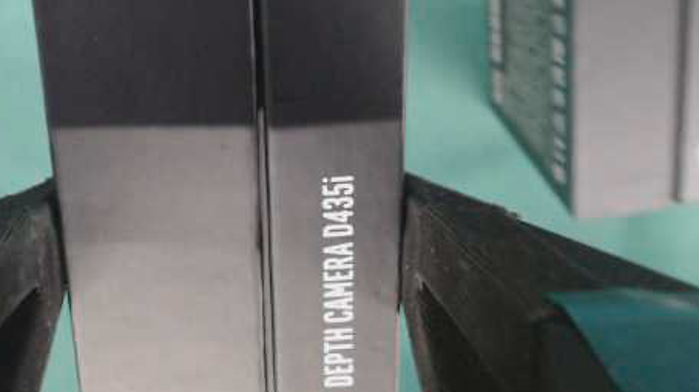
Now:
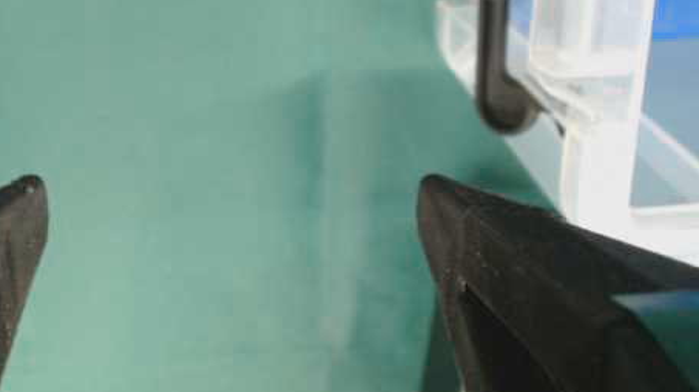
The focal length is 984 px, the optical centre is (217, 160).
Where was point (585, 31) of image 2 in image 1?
out of view
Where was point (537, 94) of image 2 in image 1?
out of view
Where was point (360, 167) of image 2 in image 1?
out of view
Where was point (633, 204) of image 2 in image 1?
out of view
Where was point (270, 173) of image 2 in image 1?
out of view
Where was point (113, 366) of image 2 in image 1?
out of view
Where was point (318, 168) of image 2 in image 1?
out of view
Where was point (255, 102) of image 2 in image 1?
out of view
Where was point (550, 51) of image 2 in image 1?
out of view
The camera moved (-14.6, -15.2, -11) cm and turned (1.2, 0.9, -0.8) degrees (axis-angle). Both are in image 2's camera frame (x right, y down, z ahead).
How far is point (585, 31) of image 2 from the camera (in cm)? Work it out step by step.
In image 1: out of view, so can't triangulate
Depth by eye ≈ 24.5 cm
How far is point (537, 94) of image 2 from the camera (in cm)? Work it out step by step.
In image 1: out of view, so can't triangulate
Depth by eye ≈ 29.5 cm
